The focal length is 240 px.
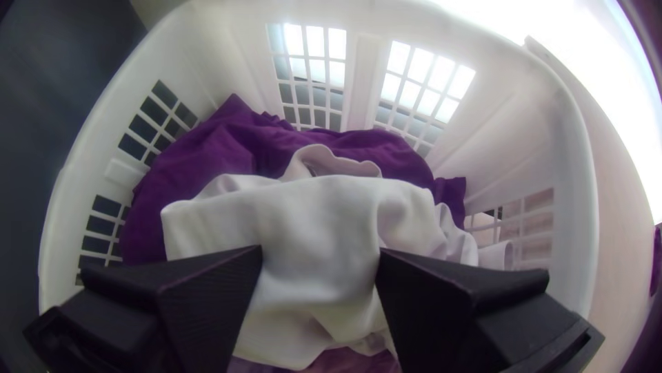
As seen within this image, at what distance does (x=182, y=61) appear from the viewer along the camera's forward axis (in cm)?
18.9

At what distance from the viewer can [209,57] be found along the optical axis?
0.689 feet

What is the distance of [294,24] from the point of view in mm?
176

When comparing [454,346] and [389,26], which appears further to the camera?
[389,26]

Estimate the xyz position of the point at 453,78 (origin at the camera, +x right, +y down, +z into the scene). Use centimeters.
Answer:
(12.4, -10.0, 16.8)

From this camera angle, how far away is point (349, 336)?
0.099m

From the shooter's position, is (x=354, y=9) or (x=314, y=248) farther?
(x=354, y=9)

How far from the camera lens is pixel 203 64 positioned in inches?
8.32

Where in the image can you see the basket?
[581,152]

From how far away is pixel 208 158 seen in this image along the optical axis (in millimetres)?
190

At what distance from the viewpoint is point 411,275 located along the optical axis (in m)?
0.069

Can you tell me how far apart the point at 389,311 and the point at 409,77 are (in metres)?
0.198

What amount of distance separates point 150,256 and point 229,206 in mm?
111

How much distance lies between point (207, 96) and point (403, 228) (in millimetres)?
249

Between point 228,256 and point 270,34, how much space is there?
21.1 cm

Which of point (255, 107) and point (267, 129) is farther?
point (255, 107)

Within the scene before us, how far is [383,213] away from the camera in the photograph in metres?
0.115

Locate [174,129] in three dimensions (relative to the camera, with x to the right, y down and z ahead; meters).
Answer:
(-0.151, -0.066, 0.219)
